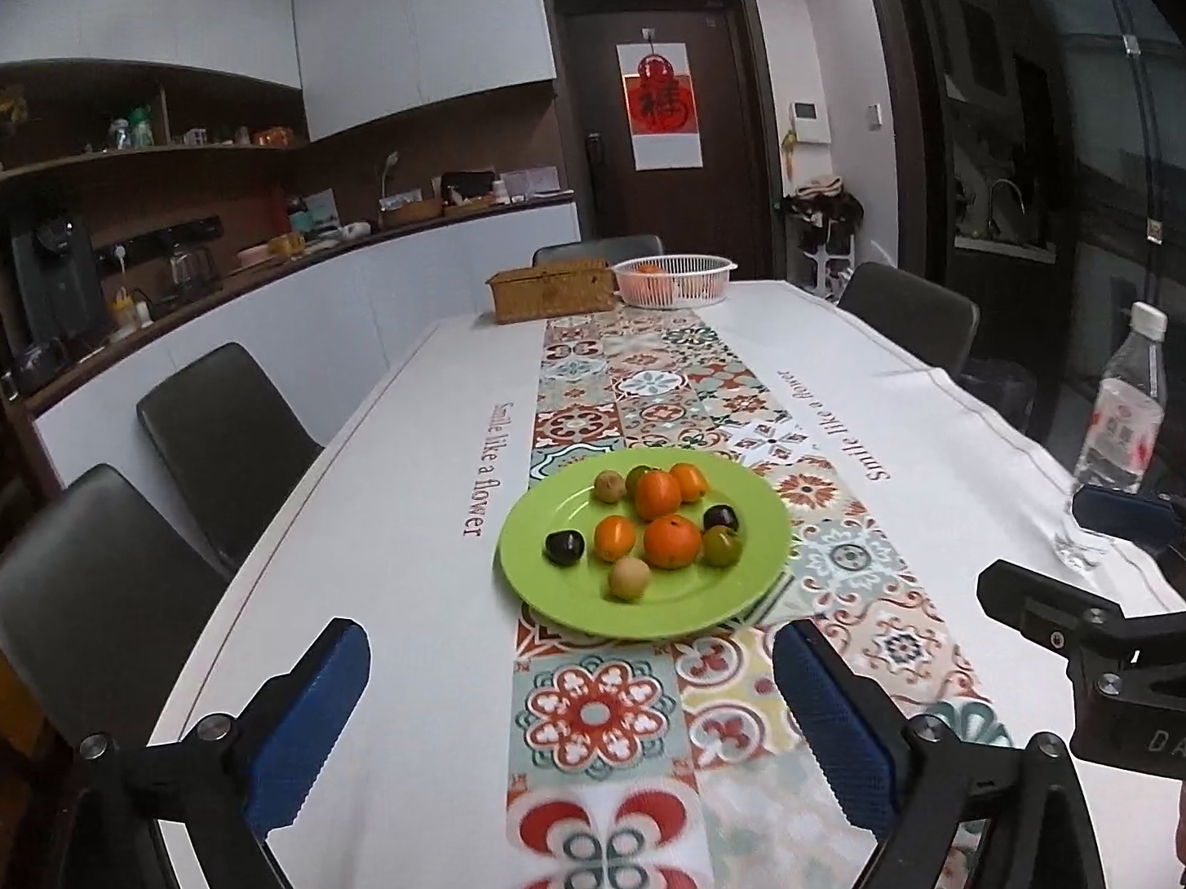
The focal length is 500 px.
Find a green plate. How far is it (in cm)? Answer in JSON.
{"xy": [688, 599], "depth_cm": 31.3}
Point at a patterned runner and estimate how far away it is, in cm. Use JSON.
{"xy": [683, 846], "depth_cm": 19.1}
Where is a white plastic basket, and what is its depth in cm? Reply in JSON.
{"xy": [679, 282], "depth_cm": 90.5}
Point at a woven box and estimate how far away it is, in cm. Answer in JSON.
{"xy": [578, 286], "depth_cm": 97.9}
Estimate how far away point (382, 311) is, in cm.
189.9
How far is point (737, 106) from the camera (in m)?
1.821
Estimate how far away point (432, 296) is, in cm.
189.0
